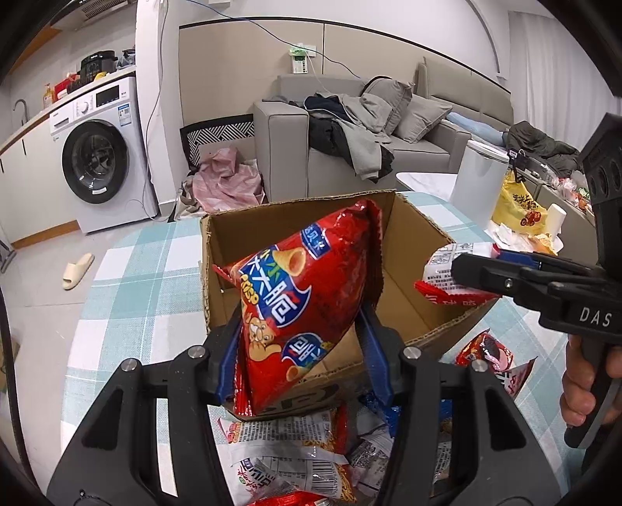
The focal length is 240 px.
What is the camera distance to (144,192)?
3.710ft

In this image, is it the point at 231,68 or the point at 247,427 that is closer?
the point at 247,427

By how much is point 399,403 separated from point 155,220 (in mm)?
1500

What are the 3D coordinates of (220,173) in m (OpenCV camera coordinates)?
(-0.580, -0.485, 1.525)

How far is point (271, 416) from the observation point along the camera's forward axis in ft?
0.426

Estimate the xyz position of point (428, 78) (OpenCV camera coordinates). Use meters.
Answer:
(1.091, -1.466, 1.534)

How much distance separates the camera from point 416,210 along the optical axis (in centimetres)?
23.0

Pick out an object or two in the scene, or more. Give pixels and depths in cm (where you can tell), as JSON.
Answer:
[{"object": "yellow bag", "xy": [517, 206]}, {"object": "red chip bag", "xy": [299, 295], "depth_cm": 8.8}, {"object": "open cardboard box", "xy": [241, 230], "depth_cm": 22.4}]

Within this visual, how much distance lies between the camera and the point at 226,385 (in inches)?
2.72

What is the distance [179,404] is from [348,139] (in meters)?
1.211

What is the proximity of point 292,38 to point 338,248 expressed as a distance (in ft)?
6.253

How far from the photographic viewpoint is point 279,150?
1.053 m

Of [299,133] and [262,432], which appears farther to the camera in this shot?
[299,133]

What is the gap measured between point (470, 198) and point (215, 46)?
1.777 metres

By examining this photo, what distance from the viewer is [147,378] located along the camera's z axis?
6.1cm

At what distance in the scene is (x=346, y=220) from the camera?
0.092 meters

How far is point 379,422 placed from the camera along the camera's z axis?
155 millimetres

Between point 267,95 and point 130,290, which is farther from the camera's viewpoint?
point 267,95
